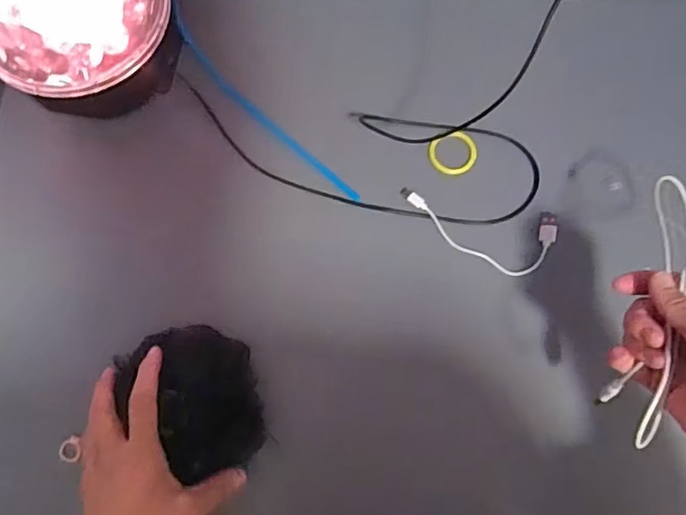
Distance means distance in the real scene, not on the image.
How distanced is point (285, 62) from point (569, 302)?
0.338 metres

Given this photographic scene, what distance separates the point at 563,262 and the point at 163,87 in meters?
0.397

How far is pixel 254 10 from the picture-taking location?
1.696 ft

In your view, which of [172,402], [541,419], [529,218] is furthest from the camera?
[529,218]

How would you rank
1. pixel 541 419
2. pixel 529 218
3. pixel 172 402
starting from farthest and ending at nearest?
pixel 529 218 → pixel 541 419 → pixel 172 402

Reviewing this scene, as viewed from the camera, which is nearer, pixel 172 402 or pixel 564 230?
pixel 172 402

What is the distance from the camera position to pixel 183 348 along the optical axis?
0.415m

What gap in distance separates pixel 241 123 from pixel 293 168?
6.5cm

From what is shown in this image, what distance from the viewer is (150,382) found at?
40.6 cm

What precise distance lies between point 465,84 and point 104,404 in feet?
1.398

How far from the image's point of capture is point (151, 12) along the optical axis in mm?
458

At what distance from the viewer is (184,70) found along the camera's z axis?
51.9 cm

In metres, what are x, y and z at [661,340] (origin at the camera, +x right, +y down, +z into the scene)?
(0.196, 0.051, 0.341)

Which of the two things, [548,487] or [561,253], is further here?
[561,253]

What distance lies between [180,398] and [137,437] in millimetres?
38

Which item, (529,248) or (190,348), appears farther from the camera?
(529,248)

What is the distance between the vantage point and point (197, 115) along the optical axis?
0.512m

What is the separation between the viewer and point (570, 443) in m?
0.446

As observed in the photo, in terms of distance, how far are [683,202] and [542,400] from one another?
192 mm

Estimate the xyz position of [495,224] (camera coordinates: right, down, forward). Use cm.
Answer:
(13.9, -3.0, 50.5)

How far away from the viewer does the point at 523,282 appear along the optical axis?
1.582 feet

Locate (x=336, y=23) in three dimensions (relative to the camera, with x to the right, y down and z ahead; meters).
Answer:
(-0.006, -0.224, 0.529)

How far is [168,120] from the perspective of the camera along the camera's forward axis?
514mm
